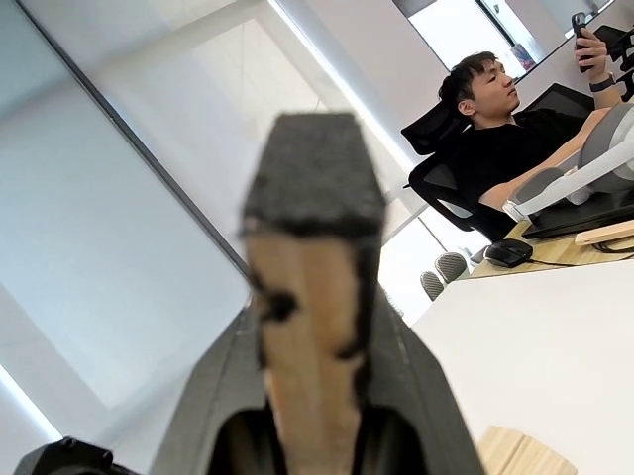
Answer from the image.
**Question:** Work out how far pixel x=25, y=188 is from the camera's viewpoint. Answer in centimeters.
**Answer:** It's 129.7 cm away.

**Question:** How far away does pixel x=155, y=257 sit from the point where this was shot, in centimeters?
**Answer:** Its depth is about 138.9 cm.

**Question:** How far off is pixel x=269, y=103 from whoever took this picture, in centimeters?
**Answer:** About 165.7 cm.

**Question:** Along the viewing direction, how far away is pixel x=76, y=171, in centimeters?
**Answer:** Approximately 135.9 cm.

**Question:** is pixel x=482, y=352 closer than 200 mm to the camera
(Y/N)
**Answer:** N.

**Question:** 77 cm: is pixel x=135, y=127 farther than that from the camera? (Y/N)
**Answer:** Y.

